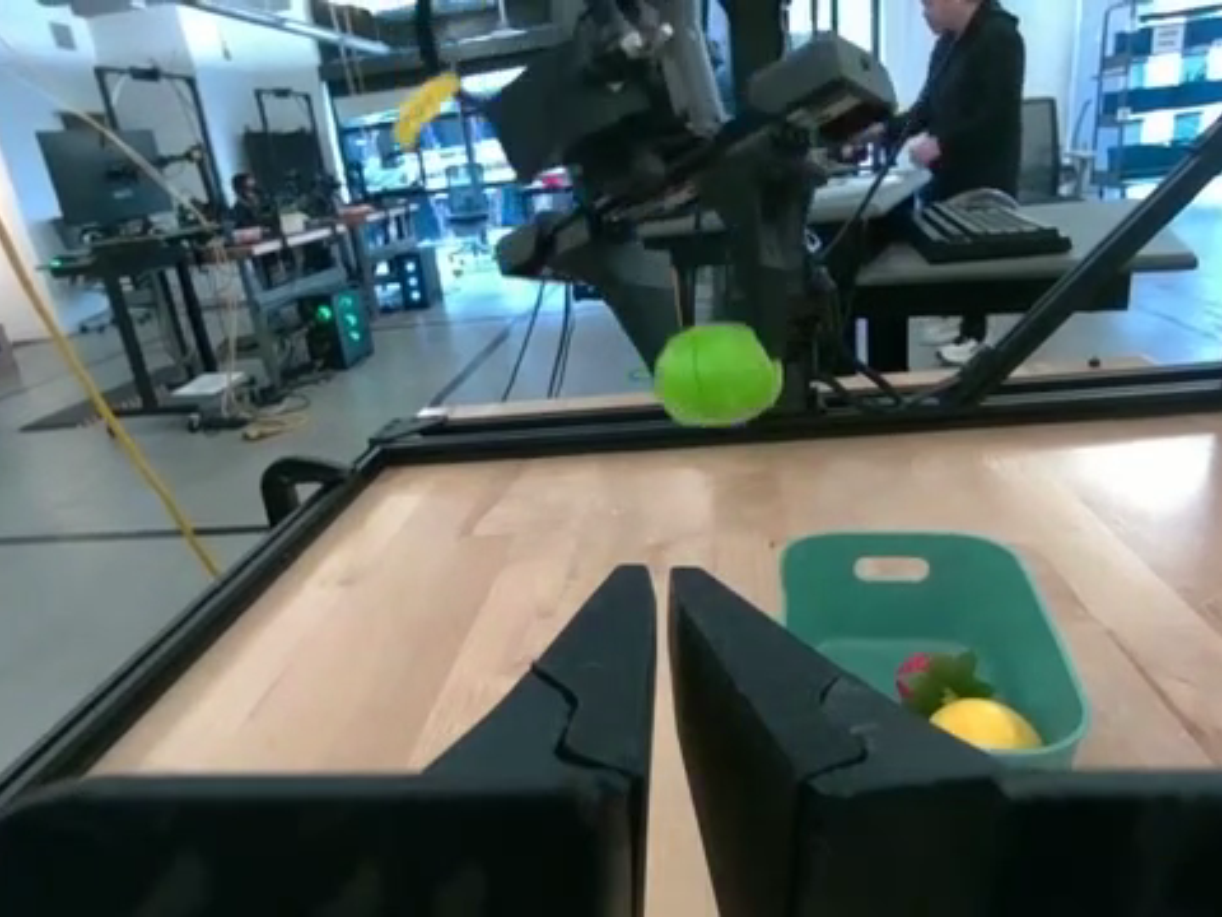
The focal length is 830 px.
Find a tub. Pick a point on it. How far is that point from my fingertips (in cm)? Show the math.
Where the fingertips would meet: pixel (665, 610), depth ≈ 11.0 cm
Tub: pixel (927, 615), depth ≈ 39.4 cm
Ahead = object depth - fingertip depth = 39.4 - 11.0 = 28.4 cm
Right of the fingertips ≈ 15.2 cm
Down from the fingertips ≈ 5.2 cm
Distance = sqrt(ahead^2 + right^2 + down^2) = sqrt(28.4^2 + 15.2^2 + 5.2^2) = 32.6 cm
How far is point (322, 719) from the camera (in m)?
0.406
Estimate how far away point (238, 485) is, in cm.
307.5
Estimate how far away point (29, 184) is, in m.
4.522
